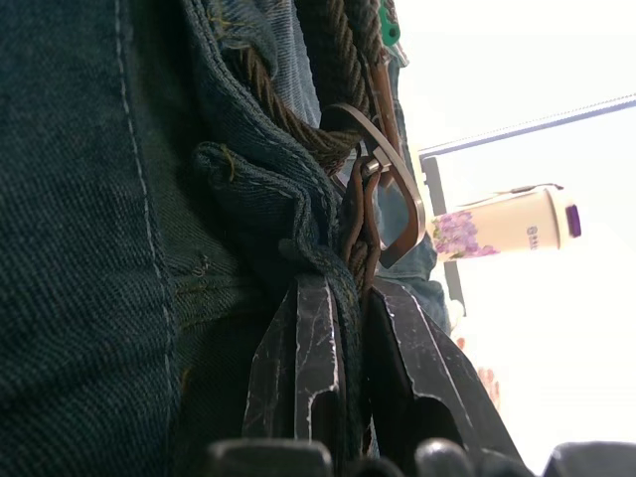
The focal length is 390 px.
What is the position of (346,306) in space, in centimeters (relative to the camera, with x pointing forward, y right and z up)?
(8.3, 0.6, -1.5)

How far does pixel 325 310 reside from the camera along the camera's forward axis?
0.076 m

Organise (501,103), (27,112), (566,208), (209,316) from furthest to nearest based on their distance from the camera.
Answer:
(501,103) > (566,208) > (209,316) > (27,112)

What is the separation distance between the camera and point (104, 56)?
0.075 meters

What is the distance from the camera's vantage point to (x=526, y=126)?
780mm

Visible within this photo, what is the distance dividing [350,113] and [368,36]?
23mm

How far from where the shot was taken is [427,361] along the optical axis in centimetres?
6.6

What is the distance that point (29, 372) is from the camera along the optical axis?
2.17 inches

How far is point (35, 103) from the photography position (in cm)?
6.4

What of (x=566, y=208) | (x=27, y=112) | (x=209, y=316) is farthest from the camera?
(x=566, y=208)

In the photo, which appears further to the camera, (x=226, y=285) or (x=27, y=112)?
(x=226, y=285)

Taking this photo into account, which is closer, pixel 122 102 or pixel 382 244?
pixel 122 102

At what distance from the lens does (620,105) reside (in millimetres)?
729

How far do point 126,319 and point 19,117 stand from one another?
0.121 ft

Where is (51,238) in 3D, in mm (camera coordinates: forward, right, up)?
(61, -42, 0)

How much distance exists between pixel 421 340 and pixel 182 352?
1.93 inches

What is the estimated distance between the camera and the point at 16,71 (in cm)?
6.2

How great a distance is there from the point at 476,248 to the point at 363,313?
0.474 meters

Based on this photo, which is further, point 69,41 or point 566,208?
point 566,208

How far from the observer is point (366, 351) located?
0.260 ft

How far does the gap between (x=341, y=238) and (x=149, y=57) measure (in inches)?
2.47

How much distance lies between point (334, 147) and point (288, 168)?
0.016m

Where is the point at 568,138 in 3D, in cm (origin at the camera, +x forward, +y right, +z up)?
(76.5, 50.1, 19.7)
